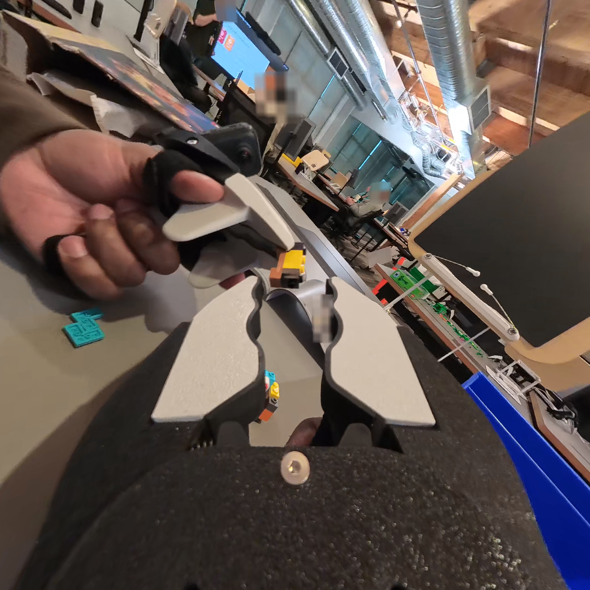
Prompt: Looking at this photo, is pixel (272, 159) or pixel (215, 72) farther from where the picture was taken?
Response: Pixel (215, 72).

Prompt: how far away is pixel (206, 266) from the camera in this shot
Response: About 0.18 m.

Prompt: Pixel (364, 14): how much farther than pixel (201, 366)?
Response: About 3.72 m.

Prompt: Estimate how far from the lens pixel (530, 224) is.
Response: About 0.45 m.

